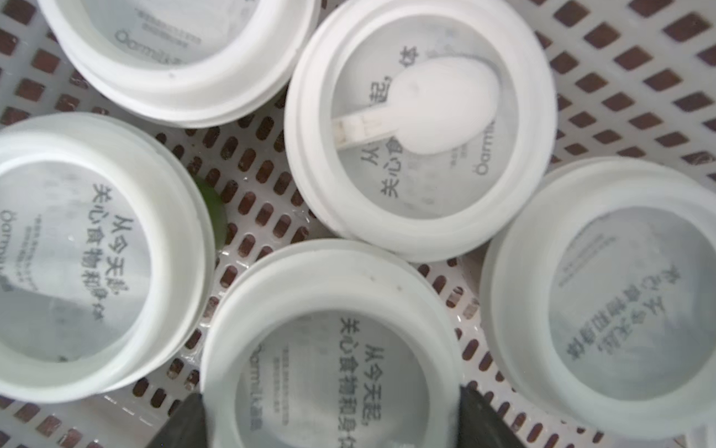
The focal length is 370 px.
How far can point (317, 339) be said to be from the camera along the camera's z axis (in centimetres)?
9.6

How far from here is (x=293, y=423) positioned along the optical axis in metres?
0.100

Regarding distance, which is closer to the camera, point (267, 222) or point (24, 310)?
point (24, 310)

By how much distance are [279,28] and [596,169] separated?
91mm

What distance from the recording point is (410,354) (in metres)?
0.095

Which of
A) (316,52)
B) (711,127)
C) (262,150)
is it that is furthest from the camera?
(262,150)

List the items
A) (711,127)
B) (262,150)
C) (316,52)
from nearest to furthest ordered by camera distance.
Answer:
1. (316,52)
2. (711,127)
3. (262,150)

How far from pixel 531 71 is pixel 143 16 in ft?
0.322

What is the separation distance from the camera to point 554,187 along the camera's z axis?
0.343ft

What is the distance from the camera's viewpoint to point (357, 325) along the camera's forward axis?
0.095 m

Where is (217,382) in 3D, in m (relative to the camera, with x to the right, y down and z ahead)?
(-0.034, 0.035, 0.091)

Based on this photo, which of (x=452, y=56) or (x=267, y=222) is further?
(x=267, y=222)

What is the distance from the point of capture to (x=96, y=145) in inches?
3.44

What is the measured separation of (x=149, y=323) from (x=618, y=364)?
0.414ft

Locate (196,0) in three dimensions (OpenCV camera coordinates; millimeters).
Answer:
(-42, -54, 90)

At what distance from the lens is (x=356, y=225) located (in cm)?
9.5

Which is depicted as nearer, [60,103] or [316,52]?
[316,52]

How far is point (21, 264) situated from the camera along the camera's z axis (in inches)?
3.77

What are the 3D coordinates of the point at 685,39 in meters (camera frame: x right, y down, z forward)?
(0.081, -0.043, 0.094)

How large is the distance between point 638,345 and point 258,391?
104mm

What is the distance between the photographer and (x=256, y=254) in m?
0.171

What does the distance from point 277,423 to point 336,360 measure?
2.2 cm

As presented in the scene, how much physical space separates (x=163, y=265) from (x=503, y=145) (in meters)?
0.092
